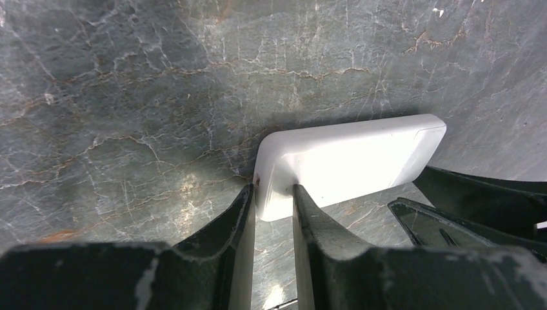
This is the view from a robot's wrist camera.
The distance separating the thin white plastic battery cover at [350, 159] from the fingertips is 4.5 centimetres.
